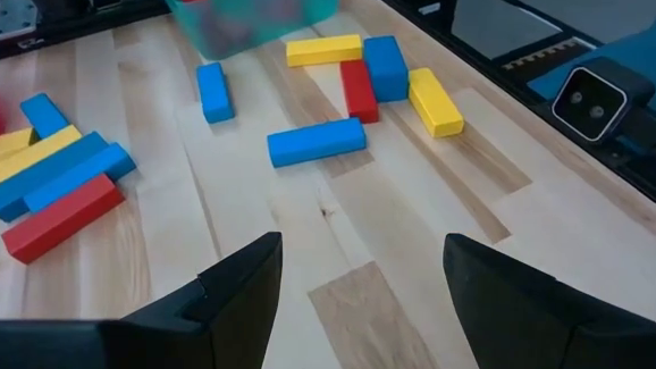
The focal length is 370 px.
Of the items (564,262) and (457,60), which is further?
(457,60)

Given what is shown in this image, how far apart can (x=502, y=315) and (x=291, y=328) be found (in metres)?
0.156

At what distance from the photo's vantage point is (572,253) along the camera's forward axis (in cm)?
22.2

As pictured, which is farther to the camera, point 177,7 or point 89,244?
point 177,7

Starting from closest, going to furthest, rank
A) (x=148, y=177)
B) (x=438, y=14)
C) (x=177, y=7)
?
(x=148, y=177) < (x=177, y=7) < (x=438, y=14)

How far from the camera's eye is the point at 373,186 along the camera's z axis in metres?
0.268

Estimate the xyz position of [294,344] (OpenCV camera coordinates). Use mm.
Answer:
(-19, 89, 204)

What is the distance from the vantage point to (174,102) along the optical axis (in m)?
0.354

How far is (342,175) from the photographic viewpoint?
0.913 feet

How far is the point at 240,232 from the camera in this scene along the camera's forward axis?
25.4cm

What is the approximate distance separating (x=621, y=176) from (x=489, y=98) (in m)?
0.115

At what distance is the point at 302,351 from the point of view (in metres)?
0.201

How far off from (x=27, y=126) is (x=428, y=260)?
0.385 meters

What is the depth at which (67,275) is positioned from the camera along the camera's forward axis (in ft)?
0.802

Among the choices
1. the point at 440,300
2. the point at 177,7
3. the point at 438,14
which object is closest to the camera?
the point at 440,300

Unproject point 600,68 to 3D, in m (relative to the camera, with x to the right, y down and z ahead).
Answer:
(0.186, -0.079, 0.246)

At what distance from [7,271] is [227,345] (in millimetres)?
276

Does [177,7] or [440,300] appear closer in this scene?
[440,300]

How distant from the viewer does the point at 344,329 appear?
0.678 ft

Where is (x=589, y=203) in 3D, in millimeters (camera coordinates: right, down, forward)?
(176, 13, 243)

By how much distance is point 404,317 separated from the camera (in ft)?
0.682

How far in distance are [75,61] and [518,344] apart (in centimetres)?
50.9

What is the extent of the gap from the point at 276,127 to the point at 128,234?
141 millimetres
